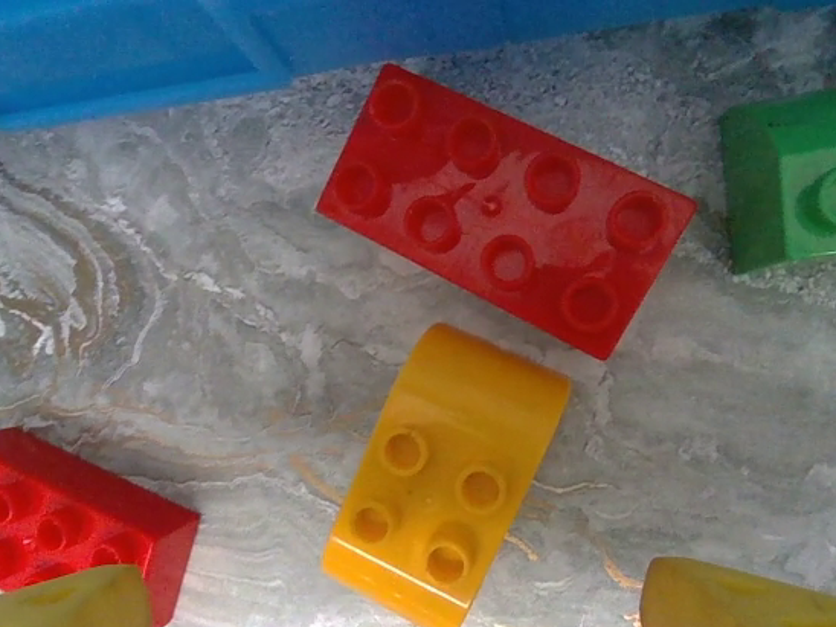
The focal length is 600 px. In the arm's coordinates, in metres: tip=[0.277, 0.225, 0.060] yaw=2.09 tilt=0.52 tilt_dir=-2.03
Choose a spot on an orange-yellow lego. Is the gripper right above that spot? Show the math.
Orange-yellow lego: pixel (449, 481)
Where the gripper would land: (431, 547)
Offset right in the image ≈ 0.003 m
Offset up in the image ≈ 0.013 m
Image right, in the arm's axes = (cos(yaw), sin(yaw)) = (cos(2.09), sin(2.09)) = (-0.496, 0.868)
Image up, in the arm's axes = (-sin(yaw), cos(yaw)) = (-0.868, -0.496)
Move = offset right · image right + offset up · image up = 0.003 · (-0.496, 0.868) + 0.013 · (-0.868, -0.496) = (-0.013, -0.004) m
New position = tip + move = (0.277, 0.225) + (-0.013, -0.004) = (0.264, 0.221) m
Length of the move = √((-0.013)² + (-0.004)²) = 0.014 m
Lined up (within 0.02 m)? 0.014 < 0.02, so yes
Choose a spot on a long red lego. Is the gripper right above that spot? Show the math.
Long red lego: pixel (507, 206)
Where the gripper would land: (431, 547)
Offset right in the image ≈ 0.015 m
Offset up in the image ≈ 0.065 m
Image right, in the arm's axes = (cos(yaw), sin(yaw)) = (cos(2.09), sin(2.09)) = (-0.496, 0.868)
Image up, in the arm's axes = (-sin(yaw), cos(yaw)) = (-0.868, -0.496)
Move = offset right · image right + offset up · image up = 0.015 · (-0.496, 0.868) + 0.065 · (-0.868, -0.496) = (-0.064, -0.019) m
New position = tip + move = (0.277, 0.225) + (-0.064, -0.019) = (0.213, 0.206) m
Length of the move = √((-0.064)² + (-0.019)²) = 0.067 m
Lined up (within 0.02 m)? 0.067 ≥ 0.02, so no
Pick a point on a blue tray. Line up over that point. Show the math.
Blue tray: pixel (128, 61)
Where the gripper would land: (431, 547)
Offset right in the image ≈ -0.050 m
Offset up in the image ≈ 0.092 m
Image right, in the arm's axes = (cos(yaw), sin(yaw)) = (cos(2.09), sin(2.09)) = (-0.496, 0.868)
Image up, in the arm's axes = (-sin(yaw), cos(yaw)) = (-0.868, -0.496)
Move = offset right · image right + offset up · image up = -0.050 · (-0.496, 0.868) + 0.092 · (-0.868, -0.496) = (-0.055, -0.089) m
New position = tip + move = (0.277, 0.225) + (-0.055, -0.089) = (0.222, 0.136) m
Length of the move = √((-0.055)² + (-0.089)²) = 0.105 m
Lined up already (within 0.02 m)? 0.105 ≥ 0.02, so no
